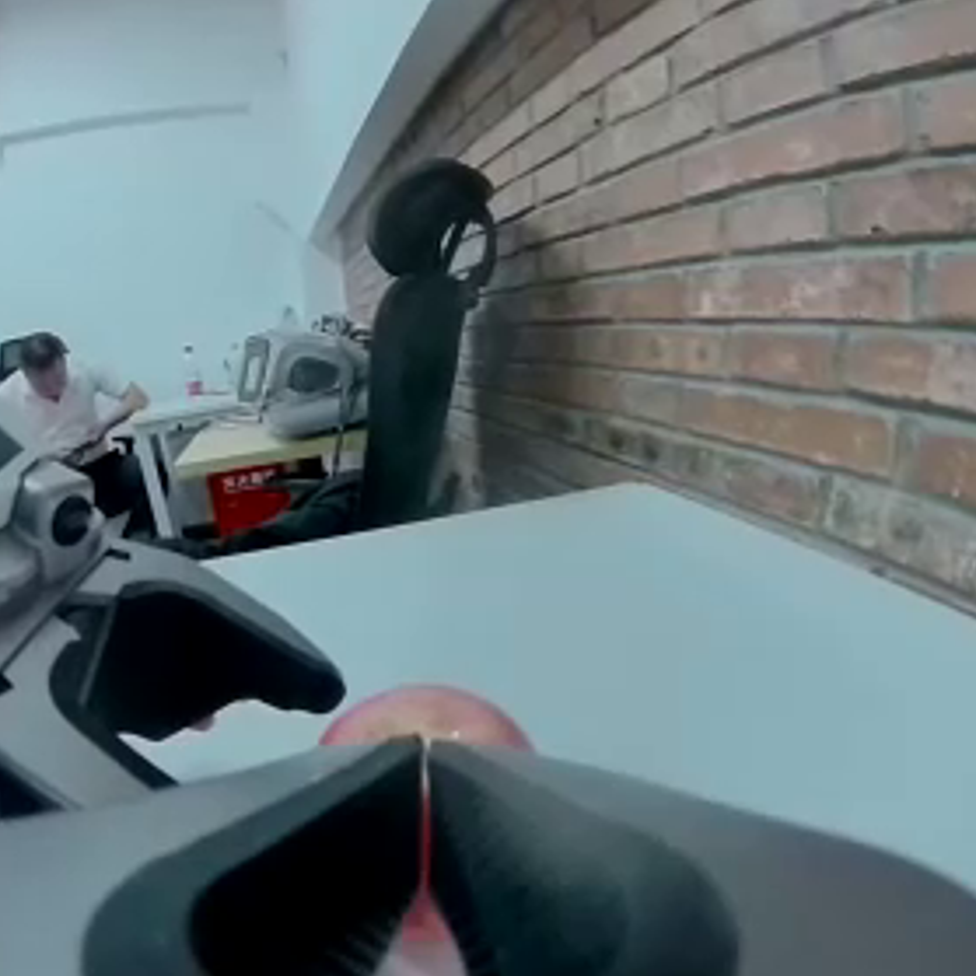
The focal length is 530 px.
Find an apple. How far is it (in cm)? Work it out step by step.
Location: (428, 718)
Opposite edges: (338, 714), (512, 717)
Span in the image = √((512 - 338)² + (717 - 714)²) = 174 px
True span ≈ 5.8 cm
Depth = focal length × true span / span in the image = 530 × 5.8 / 174 = 17.7 cm
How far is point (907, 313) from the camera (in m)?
0.292
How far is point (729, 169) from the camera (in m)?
0.408
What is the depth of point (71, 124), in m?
1.779
